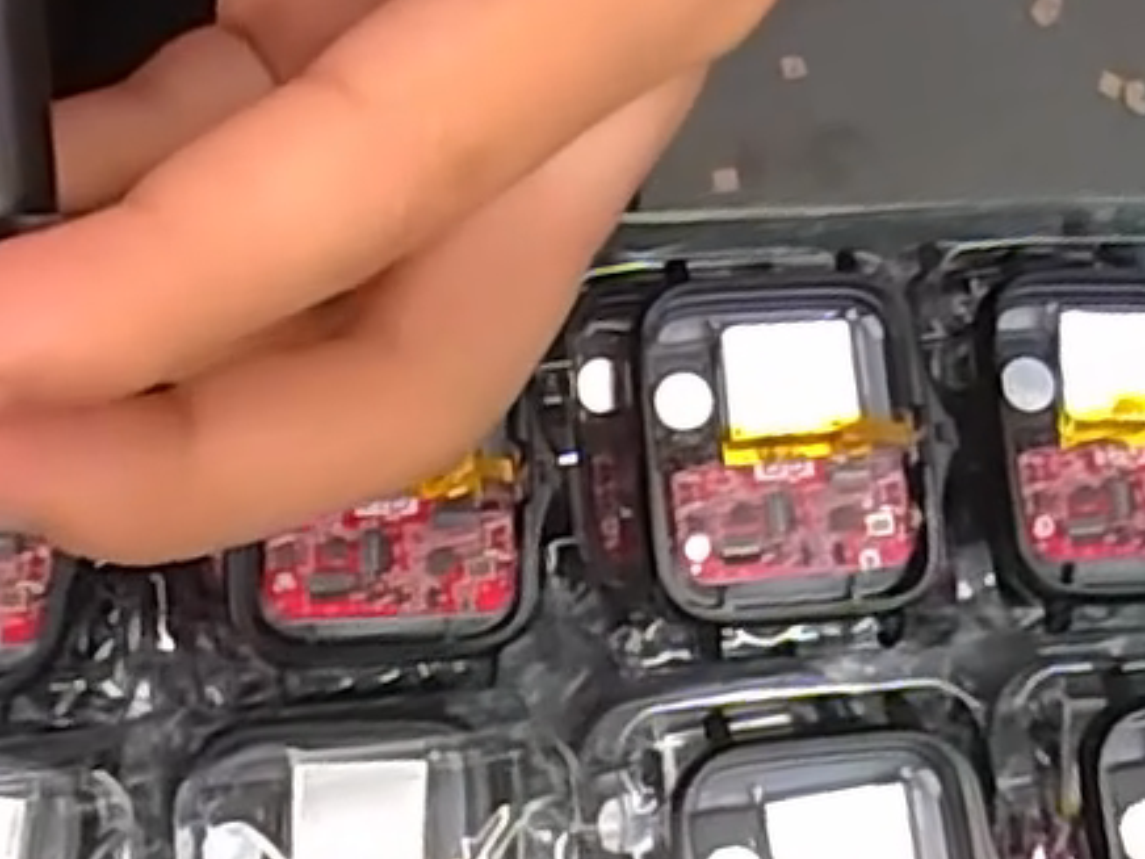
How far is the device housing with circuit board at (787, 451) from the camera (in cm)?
19.6
